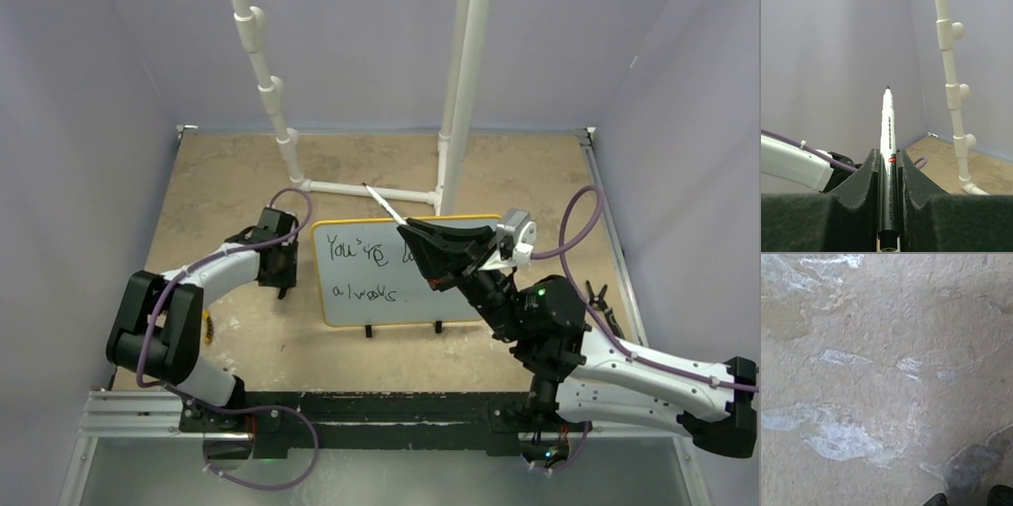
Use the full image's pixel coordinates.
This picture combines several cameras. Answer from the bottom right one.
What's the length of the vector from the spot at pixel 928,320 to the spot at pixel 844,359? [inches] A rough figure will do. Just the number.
1

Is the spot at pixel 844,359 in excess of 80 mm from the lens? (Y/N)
Y

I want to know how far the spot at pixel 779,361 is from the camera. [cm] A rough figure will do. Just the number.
15

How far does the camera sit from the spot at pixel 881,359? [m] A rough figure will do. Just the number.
0.14

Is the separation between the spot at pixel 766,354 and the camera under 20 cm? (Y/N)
Y

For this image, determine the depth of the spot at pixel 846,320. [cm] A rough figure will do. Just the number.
14

